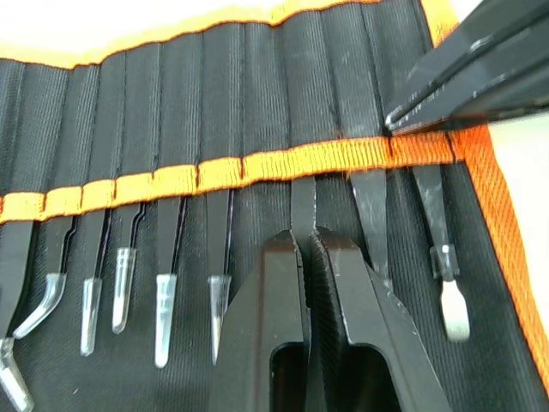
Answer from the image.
The actual distance between the spot at <132, 60> and the spot at <434, 72> is close to 4.5 in.
The actual distance between the spot at <144, 33> and the spot at <105, 82> is close to 1.1 in.
The actual distance between the spot at <437, 184> and the spot at <134, 205> is close to 3.9 in.
The spot at <437, 184> lies at roughly 3.9 in from the camera.
